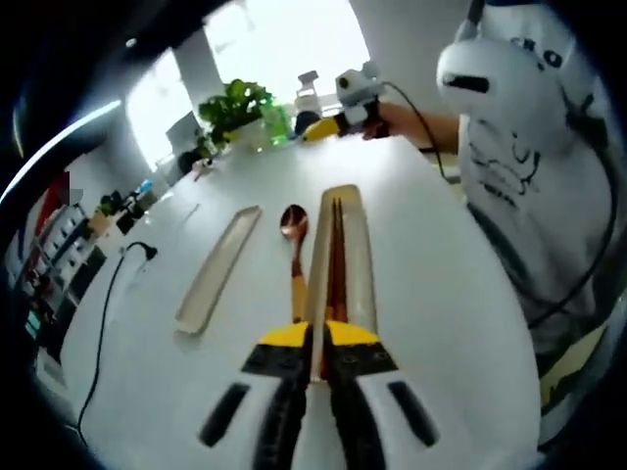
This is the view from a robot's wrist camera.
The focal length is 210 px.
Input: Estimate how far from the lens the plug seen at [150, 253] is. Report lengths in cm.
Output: 34.5 centimetres
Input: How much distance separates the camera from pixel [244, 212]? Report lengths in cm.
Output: 35.8 centimetres
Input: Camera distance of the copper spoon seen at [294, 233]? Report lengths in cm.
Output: 25.1 centimetres
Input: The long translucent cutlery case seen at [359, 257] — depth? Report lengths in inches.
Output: 8.0 inches
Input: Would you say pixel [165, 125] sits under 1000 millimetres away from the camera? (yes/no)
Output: no
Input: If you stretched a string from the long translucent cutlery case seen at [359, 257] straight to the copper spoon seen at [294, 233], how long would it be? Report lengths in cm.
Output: 8.8 centimetres
